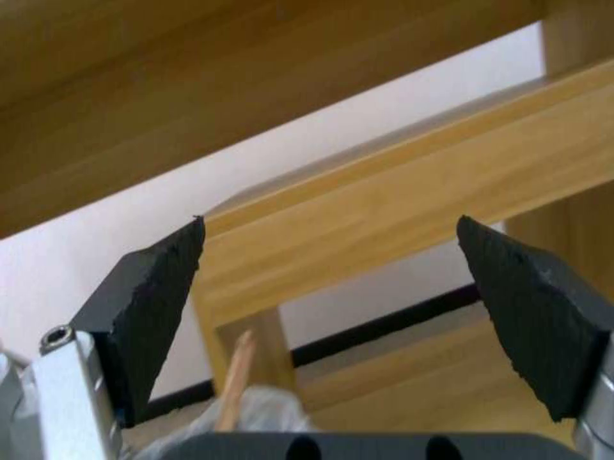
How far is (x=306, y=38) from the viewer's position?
60.7cm

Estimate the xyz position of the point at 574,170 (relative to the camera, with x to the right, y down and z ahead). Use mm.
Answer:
(272, -46, 314)

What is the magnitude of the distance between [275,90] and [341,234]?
0.373 m

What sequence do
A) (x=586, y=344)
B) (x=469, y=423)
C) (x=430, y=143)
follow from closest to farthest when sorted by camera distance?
(x=586, y=344) < (x=430, y=143) < (x=469, y=423)

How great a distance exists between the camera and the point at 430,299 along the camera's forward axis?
3.212ft

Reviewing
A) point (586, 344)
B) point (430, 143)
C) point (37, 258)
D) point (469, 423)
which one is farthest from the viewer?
point (37, 258)

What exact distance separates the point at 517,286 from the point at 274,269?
258 millimetres

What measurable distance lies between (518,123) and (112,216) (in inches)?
37.34

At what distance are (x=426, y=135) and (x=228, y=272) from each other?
0.746 feet

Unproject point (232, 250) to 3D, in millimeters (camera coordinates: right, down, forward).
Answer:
(-81, 16, 325)

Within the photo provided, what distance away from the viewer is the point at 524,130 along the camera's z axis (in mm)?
309

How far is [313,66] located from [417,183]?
38.2cm

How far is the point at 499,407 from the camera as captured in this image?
0.547m

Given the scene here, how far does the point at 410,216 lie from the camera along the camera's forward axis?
31.9 cm

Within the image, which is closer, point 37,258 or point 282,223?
point 282,223

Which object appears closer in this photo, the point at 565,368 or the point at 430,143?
the point at 565,368

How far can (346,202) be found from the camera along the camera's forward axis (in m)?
0.318

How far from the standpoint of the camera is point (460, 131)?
0.309 meters

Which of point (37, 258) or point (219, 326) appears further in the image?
point (37, 258)

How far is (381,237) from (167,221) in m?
0.728

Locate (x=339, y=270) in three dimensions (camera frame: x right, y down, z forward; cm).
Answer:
(3.2, 3.2, 32.8)

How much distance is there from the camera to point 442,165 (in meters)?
0.313

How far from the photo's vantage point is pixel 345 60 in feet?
2.025
